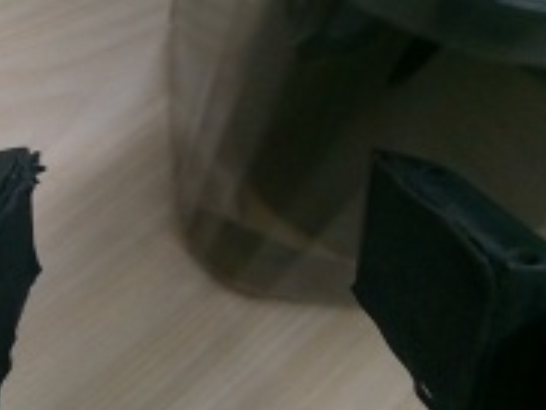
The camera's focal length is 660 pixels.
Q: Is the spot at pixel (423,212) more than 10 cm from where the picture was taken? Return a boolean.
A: false
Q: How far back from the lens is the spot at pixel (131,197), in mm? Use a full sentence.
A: The estimated depth of the spot at pixel (131,197) from the camera is 196 mm.
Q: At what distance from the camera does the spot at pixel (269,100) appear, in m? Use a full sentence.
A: Seen from the camera, the spot at pixel (269,100) lies at a depth of 0.128 m.
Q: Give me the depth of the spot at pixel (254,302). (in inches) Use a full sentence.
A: The spot at pixel (254,302) appears at a camera distance of 7.6 in.
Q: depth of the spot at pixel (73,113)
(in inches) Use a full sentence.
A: The camera is separated from the spot at pixel (73,113) by 8.1 in.
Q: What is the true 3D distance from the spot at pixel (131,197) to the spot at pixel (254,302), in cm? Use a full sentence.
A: From the spot at pixel (131,197) to the spot at pixel (254,302) it is 4.8 cm.
